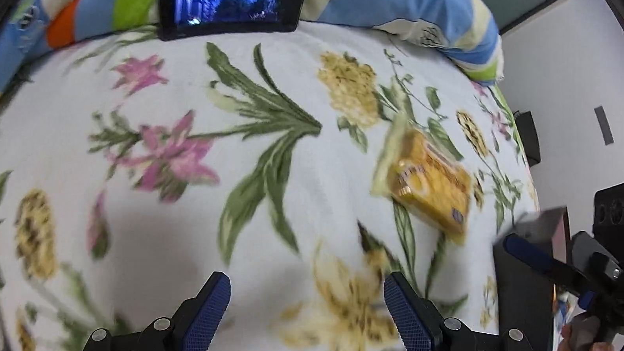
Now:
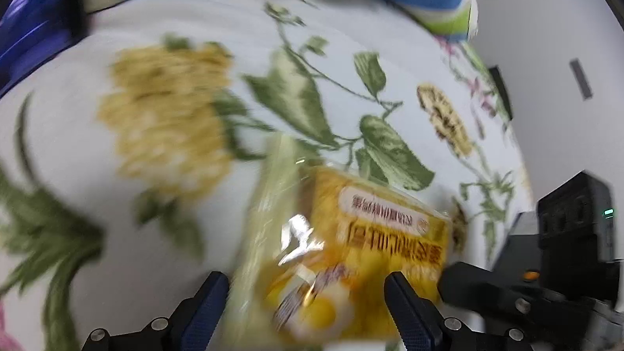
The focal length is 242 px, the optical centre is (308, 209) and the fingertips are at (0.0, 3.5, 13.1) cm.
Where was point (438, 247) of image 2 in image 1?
[465, 185]
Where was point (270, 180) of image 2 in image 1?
[394, 130]
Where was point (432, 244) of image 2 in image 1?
[462, 182]
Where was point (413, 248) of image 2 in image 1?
[452, 178]
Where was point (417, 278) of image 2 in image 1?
[456, 198]
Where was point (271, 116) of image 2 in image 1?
[393, 105]
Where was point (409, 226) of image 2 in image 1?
[450, 167]
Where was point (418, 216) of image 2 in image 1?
[455, 167]
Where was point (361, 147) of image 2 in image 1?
[428, 131]
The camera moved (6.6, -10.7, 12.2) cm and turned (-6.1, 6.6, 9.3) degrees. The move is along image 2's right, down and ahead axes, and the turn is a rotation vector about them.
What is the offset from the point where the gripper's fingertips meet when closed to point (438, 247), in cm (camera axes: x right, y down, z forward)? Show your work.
Match in image 1: (465, 185)
Lens distortion: too large to triangulate
Estimated depth ~ 14.3 cm
Right of the camera ~ 8.6 cm
Down from the camera ~ 2.6 cm
Offset = (right, down, depth) - fingertips = (8.6, 2.6, 14.3) - (0.0, 3.5, 13.1) = (8.6, -0.9, 1.2) cm
Would closing now pinch that exact spot? no
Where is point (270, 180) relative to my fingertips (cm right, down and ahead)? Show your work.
Match in image 1: (394, 130)
Lens distortion: too large to triangulate
Estimated depth ~ 11.6 cm
Right of the camera = (x - centre x) * depth / focal length = (270 - 308) * 11.6 / 242 = -1.8 cm
Down from the camera = (y - centre y) * depth / focal length = (180 - 209) * 11.6 / 242 = -1.4 cm
Offset = (right, down, depth) - fingertips = (-1.8, -1.4, 11.6) - (0.0, 3.5, 13.1) = (-1.8, -4.9, -1.5) cm
Would closing now pinch that exact spot? no
